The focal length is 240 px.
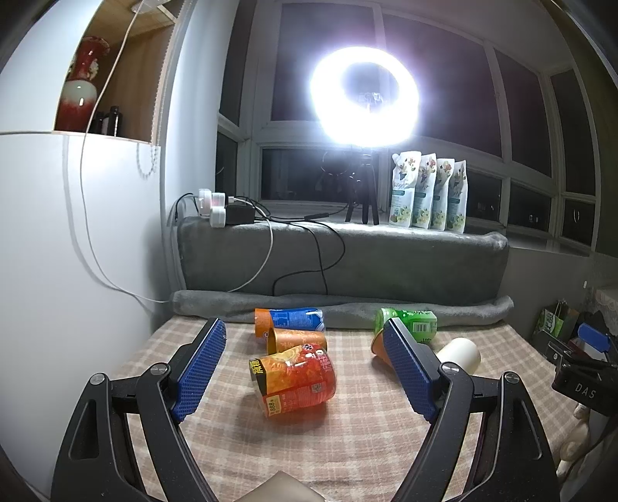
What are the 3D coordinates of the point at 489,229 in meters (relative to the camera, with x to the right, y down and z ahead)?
(1.180, -0.177, 1.175)

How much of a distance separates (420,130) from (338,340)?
49.25 inches

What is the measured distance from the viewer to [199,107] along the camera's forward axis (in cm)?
56.6

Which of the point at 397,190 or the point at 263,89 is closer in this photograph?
the point at 397,190

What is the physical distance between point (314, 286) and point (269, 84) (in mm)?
1141

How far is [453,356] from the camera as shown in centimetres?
26.9

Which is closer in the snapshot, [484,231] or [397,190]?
[397,190]

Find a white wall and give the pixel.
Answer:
(58, 270)

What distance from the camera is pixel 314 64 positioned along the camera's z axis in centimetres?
102.1

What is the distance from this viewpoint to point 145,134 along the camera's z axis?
16.49 inches

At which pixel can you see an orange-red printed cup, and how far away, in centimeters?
(296, 380), 24.9 centimeters

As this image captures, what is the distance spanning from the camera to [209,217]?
509 mm

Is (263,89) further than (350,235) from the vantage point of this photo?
Yes

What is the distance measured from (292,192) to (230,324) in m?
0.95

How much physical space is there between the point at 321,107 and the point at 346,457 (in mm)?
647

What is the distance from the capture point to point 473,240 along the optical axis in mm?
468

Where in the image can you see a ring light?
(365, 97)

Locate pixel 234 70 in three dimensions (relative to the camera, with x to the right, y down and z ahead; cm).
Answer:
(-36.3, -97.3, 91.4)

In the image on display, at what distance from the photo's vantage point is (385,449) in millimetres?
201

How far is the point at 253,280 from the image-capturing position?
52.0 cm
